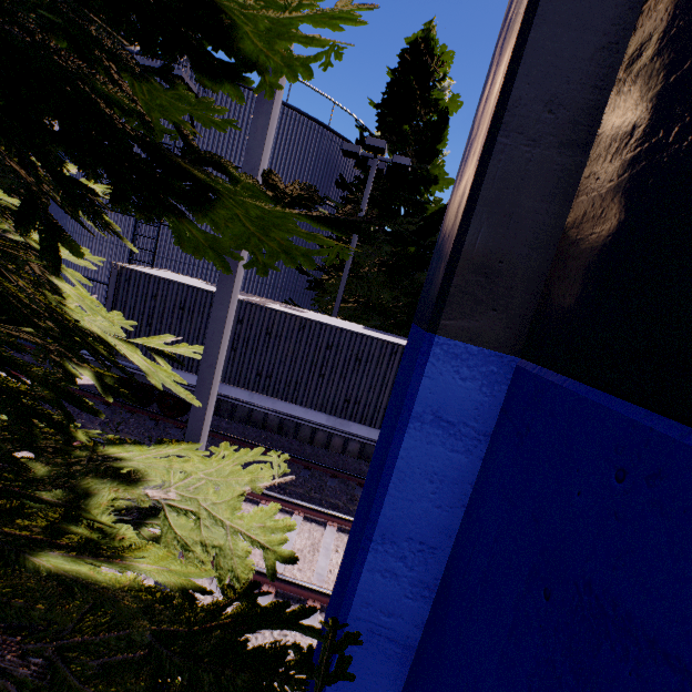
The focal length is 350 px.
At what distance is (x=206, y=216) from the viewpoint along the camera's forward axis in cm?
236

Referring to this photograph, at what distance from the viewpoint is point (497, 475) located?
174 centimetres

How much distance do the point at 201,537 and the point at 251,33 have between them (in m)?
3.44

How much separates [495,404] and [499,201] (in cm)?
106

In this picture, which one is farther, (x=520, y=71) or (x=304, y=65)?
(x=304, y=65)

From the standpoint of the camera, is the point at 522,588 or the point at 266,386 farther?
the point at 266,386

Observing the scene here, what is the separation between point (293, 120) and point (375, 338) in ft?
38.2

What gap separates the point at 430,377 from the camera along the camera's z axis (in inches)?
76.6

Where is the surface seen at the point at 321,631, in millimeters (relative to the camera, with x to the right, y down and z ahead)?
(-119, 1391, 1719)

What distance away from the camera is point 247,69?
2.62 metres

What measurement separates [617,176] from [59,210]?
70.4 feet

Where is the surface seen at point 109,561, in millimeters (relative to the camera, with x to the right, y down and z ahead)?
(-1209, 1104, 1817)

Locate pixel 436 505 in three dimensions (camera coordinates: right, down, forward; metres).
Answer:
(0.52, 0.92, 2.03)

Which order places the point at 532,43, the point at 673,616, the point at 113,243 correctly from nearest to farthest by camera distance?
the point at 673,616, the point at 532,43, the point at 113,243

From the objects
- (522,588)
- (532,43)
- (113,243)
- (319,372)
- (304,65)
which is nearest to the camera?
(522,588)

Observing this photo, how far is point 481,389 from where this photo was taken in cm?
192

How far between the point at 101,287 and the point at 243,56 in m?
16.4

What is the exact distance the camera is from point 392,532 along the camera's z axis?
2.08 metres

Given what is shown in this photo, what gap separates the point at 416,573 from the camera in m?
2.10

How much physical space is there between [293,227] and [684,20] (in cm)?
184

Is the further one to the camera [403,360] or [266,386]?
[266,386]

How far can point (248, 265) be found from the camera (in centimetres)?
284

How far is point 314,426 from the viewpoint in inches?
374
